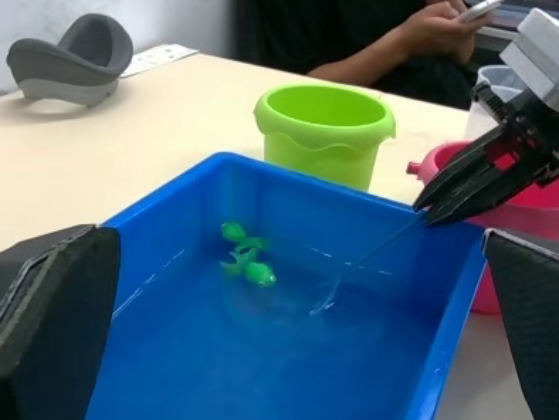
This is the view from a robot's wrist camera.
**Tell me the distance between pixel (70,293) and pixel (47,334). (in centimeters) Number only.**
0.9

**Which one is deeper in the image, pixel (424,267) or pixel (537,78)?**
pixel (424,267)

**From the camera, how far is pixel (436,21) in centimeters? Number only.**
87.3

